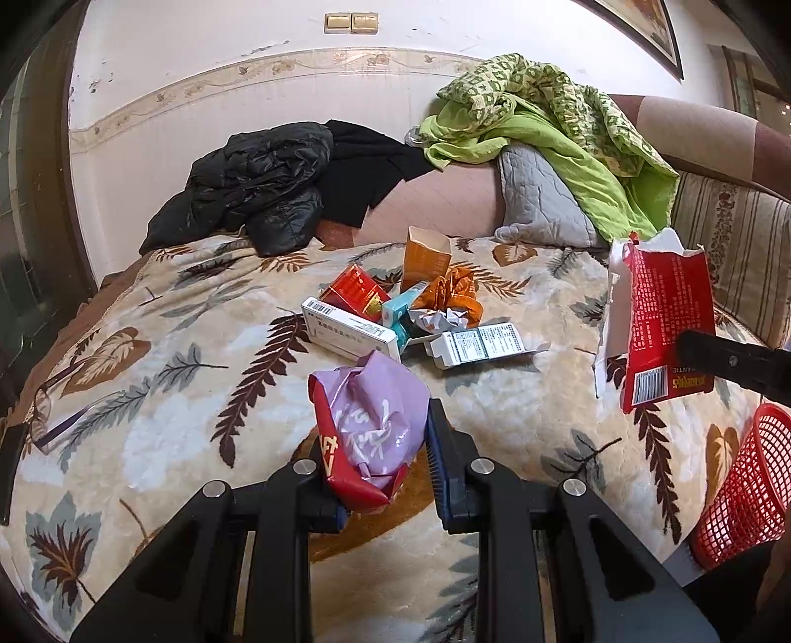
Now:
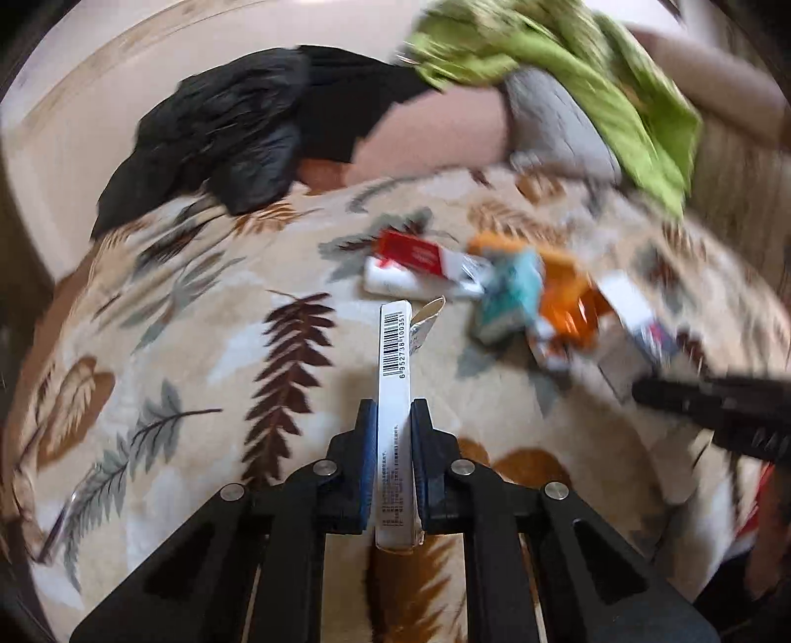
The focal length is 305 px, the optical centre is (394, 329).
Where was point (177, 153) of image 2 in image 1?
[223, 198]
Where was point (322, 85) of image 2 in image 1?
[343, 160]
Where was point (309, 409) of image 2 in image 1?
[286, 373]
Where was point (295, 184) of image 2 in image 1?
[313, 240]
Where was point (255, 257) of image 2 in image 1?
[272, 285]
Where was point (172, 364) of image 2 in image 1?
[202, 334]
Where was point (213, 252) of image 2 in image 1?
[242, 279]
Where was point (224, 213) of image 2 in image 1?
[254, 253]
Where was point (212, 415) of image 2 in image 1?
[221, 369]
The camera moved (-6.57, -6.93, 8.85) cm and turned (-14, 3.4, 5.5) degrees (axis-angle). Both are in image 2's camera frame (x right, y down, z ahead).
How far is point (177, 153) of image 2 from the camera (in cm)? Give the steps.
Match in image 1: (223, 198)
Lens distortion: too large to triangulate
Depth: about 35.8 cm
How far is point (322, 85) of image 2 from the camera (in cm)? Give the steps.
Match in image 1: (343, 160)
Lens distortion: too large to triangulate
Depth: about 43.6 cm
